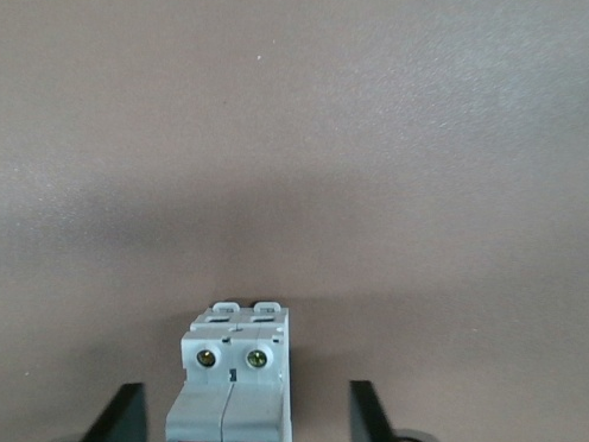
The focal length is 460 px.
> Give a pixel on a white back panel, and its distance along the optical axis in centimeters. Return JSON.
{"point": null, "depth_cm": null}
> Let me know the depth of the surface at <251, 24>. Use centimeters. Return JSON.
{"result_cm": 18.3}
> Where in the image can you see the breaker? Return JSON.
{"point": [234, 401]}
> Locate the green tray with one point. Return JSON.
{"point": null}
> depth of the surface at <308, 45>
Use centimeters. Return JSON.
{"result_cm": 18.4}
